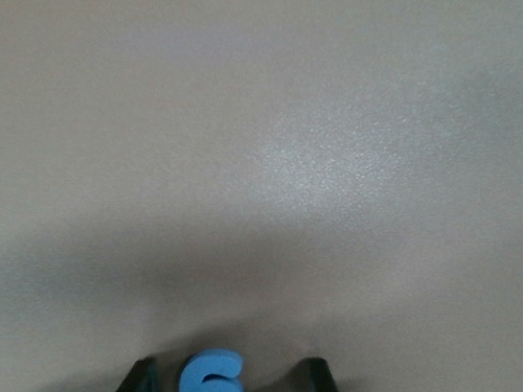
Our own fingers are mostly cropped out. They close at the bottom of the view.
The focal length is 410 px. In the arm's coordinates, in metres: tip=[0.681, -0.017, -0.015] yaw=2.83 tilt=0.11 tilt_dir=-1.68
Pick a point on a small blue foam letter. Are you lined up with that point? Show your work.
Small blue foam letter: pixel (210, 388)
Where the gripper would land: (232, 375)
Offset right in the image ≈ -0.005 m
Offset up in the image ≈ 0.004 m
Image right, in the arm's axes = (cos(yaw), sin(yaw)) = (cos(2.83), sin(2.83)) = (-0.952, 0.307)
Image up, in the arm's axes = (-sin(yaw), cos(yaw)) = (-0.307, -0.952)
Move = offset right × image right + offset up × image up = -0.005 × (-0.952, 0.307) + 0.004 × (-0.307, -0.952) = (0.004, -0.005) m
New position = tip + move = (0.681, -0.017) + (0.004, -0.005) = (0.685, -0.022) m
Distance to move = √(0.004² + (-0.005)²) = 0.006 m
Lined up (within 0.02 m)? 0.006 < 0.02, so yes
